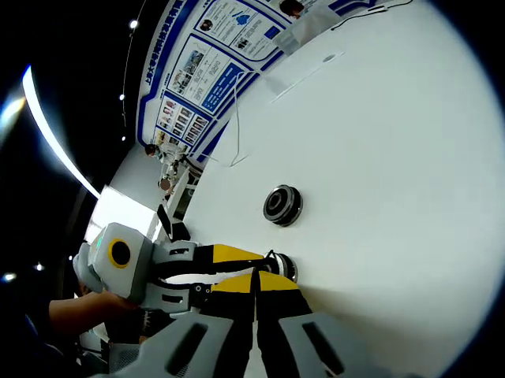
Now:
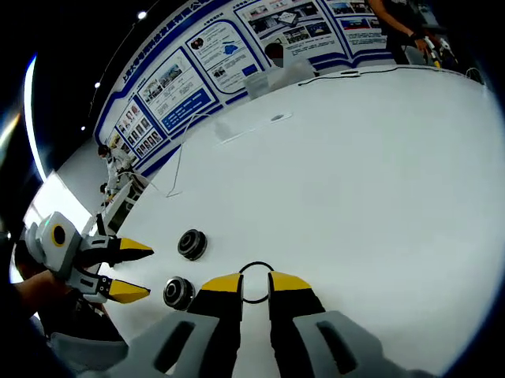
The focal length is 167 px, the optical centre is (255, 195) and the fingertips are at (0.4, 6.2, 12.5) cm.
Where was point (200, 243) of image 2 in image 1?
[295, 201]
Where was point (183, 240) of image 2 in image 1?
[270, 202]
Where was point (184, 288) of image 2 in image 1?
[283, 265]
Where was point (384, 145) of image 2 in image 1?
out of view
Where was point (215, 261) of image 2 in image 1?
[315, 221]
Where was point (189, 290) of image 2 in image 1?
[290, 267]
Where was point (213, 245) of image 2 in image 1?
[310, 200]
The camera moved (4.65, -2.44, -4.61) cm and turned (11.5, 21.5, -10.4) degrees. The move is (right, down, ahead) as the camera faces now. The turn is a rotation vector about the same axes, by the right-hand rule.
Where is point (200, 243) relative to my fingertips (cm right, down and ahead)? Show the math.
In image 1: (295, 201)
Lens distortion: too large to triangulate
Depth ≈ 20.1 cm
Right of the camera ≈ -7.2 cm
Down from the camera ≈ 6.3 cm
Offset = (right, down, depth) - fingertips = (-7.2, 6.3, 20.1) - (0.4, 6.2, 12.5) = (-7.6, 0.1, 7.6) cm
If I closed now, would that point be between the fingertips? no
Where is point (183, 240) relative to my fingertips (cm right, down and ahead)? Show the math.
In image 1: (270, 202)
Lens distortion: too large to triangulate
Depth ≈ 21.0 cm
Right of the camera ≈ -10.0 cm
Down from the camera ≈ 6.3 cm
Offset = (right, down, depth) - fingertips = (-10.0, 6.3, 21.0) - (0.4, 6.2, 12.5) = (-10.4, 0.1, 8.5) cm
If I closed now, would that point be between the fingertips? no
